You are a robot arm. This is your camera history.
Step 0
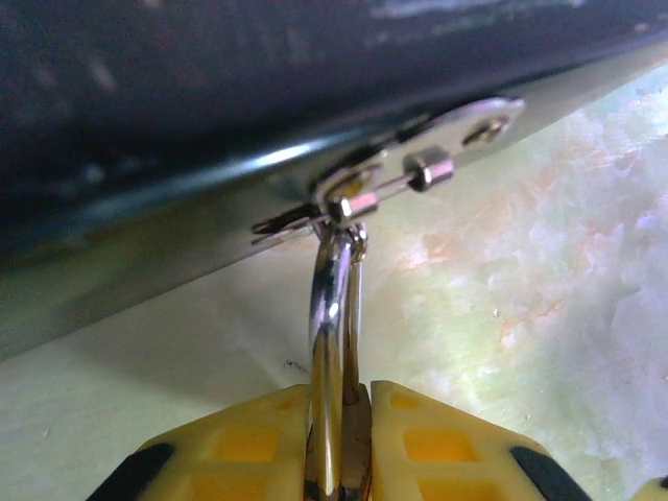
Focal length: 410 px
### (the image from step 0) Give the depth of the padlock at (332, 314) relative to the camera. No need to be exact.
2 inches

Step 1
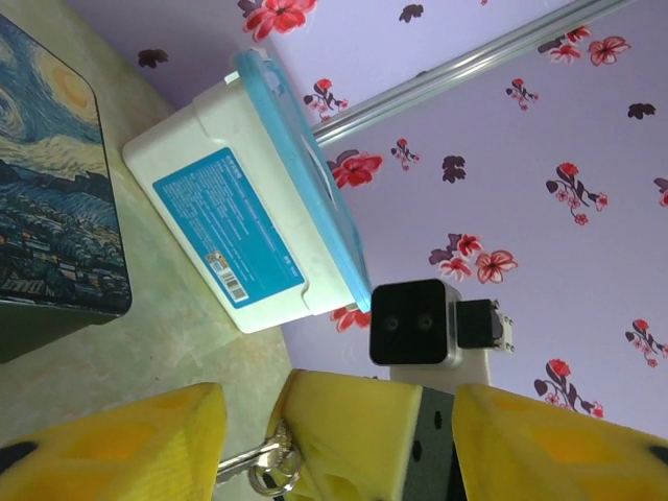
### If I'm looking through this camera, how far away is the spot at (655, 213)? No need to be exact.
26 inches

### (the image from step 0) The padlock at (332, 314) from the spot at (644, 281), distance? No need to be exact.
7 inches

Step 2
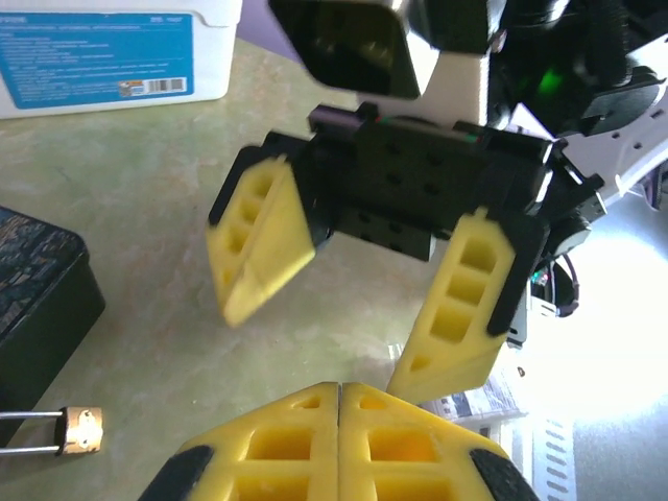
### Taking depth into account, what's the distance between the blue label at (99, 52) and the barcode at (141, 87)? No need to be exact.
2 inches

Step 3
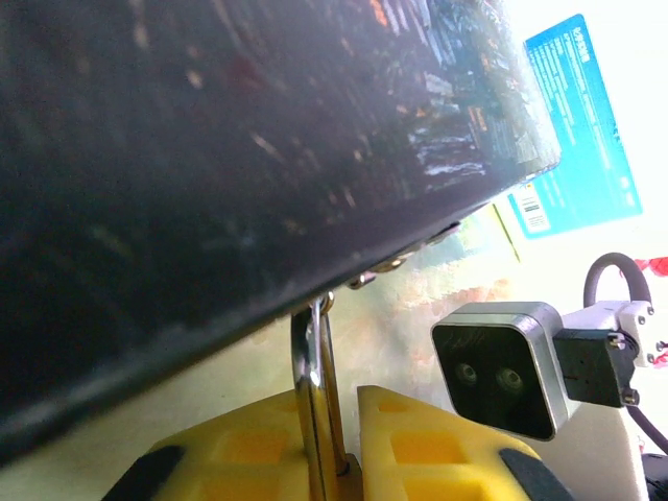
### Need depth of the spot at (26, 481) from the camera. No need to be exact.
3 inches

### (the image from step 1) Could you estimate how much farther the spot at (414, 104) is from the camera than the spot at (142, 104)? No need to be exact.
11 inches

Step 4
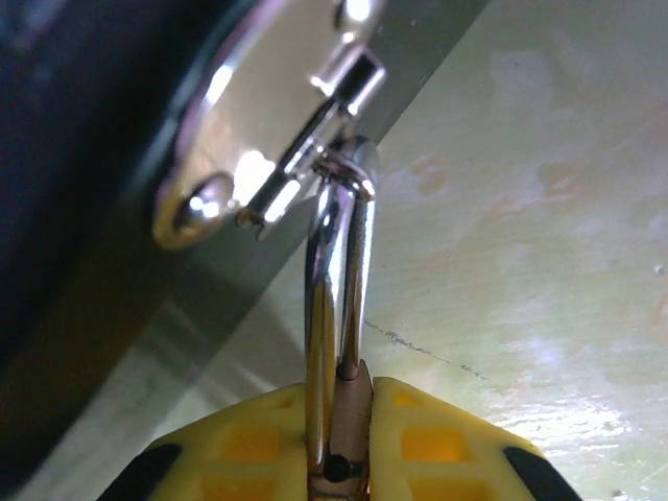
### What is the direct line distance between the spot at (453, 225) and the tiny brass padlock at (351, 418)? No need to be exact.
2 inches

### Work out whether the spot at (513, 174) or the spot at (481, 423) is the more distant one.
The spot at (513, 174)

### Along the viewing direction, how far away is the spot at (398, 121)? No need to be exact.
4 inches

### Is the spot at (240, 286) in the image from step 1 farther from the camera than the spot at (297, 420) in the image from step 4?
Yep

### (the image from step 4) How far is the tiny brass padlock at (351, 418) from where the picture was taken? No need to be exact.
3 inches

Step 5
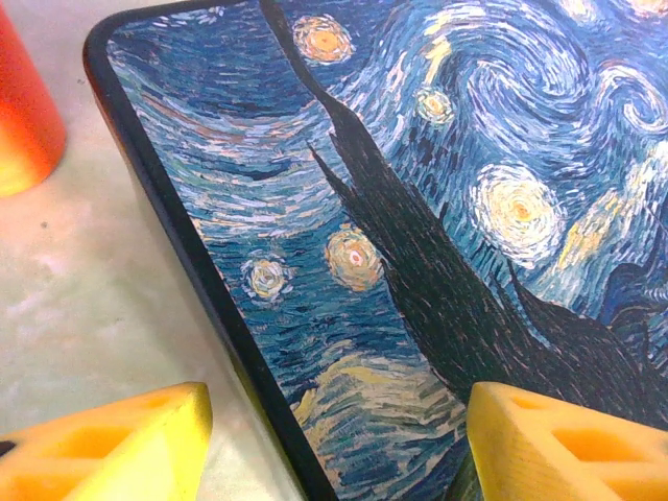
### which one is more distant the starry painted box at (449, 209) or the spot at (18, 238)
The spot at (18, 238)

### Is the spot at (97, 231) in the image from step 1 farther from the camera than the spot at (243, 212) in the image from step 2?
Yep

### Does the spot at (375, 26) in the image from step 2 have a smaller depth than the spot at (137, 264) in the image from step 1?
Yep

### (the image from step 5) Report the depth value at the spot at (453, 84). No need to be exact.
5 inches

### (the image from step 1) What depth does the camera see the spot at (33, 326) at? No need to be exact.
8 inches

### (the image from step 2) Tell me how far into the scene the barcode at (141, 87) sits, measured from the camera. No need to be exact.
18 inches

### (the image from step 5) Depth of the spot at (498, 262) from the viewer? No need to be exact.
4 inches

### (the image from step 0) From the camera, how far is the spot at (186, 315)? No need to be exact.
4 inches

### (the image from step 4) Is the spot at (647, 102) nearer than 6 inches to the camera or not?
Yep

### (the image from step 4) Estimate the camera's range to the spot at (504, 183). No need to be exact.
4 inches

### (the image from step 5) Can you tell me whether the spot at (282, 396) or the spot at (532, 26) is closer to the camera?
The spot at (282, 396)

